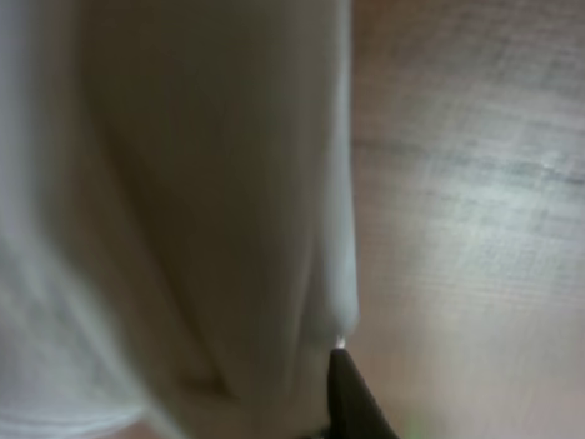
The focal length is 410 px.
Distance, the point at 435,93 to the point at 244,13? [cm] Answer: 3.4 cm or so.
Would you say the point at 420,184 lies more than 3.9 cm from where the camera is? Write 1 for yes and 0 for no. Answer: 1
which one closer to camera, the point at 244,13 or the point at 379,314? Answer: The point at 244,13 sits closer.
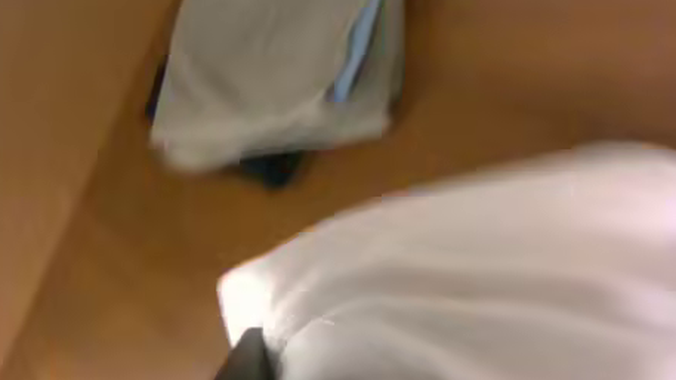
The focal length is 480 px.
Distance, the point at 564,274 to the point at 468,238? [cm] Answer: 5.3 cm or so.
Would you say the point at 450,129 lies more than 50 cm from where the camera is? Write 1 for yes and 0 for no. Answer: 0
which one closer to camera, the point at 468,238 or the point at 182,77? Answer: The point at 468,238 sits closer.
